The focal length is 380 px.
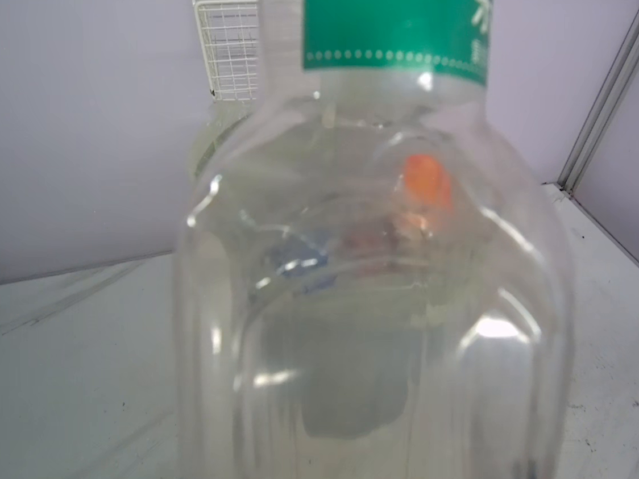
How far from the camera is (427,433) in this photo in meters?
0.061

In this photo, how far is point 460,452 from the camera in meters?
0.059

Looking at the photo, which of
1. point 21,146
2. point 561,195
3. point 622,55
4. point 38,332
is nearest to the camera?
point 21,146

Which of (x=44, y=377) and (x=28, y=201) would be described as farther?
(x=28, y=201)

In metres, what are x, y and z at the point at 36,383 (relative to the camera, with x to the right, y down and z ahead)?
(-0.335, 0.160, 0.519)

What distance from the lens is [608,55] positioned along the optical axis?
0.609 metres

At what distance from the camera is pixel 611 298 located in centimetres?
57.5

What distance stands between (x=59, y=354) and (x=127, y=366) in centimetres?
9.0

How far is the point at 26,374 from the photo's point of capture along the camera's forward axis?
0.529 metres

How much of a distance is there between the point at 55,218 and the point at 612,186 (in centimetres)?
97.2

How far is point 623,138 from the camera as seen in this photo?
661 mm

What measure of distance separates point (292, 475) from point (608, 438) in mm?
538

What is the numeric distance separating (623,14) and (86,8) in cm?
77.1

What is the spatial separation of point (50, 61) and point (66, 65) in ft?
0.046

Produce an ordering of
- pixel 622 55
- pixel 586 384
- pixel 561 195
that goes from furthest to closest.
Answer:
pixel 561 195, pixel 622 55, pixel 586 384

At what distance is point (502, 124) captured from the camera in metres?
0.661

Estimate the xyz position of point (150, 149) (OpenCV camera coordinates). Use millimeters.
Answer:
(-229, -119, 556)

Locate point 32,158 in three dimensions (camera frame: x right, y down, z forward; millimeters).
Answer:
(-360, -100, 532)

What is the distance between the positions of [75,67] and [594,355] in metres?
0.751

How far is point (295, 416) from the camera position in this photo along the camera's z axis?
2.55 inches

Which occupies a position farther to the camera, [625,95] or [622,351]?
[625,95]

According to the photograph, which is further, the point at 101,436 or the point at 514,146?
the point at 514,146

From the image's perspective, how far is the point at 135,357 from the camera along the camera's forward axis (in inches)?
21.14
